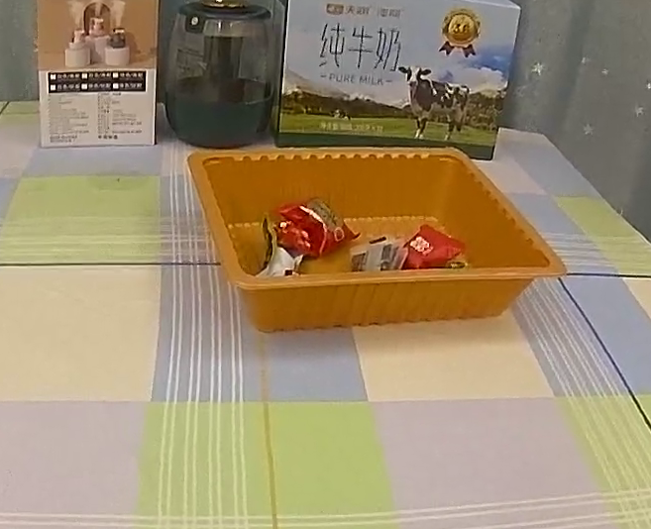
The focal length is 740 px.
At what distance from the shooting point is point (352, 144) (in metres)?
0.876

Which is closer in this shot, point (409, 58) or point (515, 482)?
point (515, 482)

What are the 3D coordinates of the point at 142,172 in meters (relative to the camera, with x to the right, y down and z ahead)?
(-0.191, -0.100, 0.765)

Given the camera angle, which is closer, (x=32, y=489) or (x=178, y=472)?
(x=32, y=489)

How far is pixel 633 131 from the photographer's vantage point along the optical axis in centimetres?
112.7

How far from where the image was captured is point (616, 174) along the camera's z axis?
117.2cm

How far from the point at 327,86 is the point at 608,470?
536 mm

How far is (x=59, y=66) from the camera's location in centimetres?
76.4

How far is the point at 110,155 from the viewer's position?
797 millimetres

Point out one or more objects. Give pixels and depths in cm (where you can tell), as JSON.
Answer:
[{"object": "blue milk carton", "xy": [397, 59], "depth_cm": 83.4}, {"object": "small white box", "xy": [100, 62], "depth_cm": 77.4}, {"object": "dark glass jar", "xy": [224, 74]}, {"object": "orange plastic tray", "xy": [511, 213], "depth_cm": 63.7}]

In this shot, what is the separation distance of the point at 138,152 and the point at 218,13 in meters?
0.180

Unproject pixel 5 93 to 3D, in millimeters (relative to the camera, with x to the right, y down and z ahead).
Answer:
(-453, -263, 987)

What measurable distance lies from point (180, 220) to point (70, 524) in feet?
1.178

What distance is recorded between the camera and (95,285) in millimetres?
577

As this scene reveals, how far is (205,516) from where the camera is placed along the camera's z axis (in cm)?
39.4

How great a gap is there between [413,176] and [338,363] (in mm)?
252

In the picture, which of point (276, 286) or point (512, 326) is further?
point (512, 326)

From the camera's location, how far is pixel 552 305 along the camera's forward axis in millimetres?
641
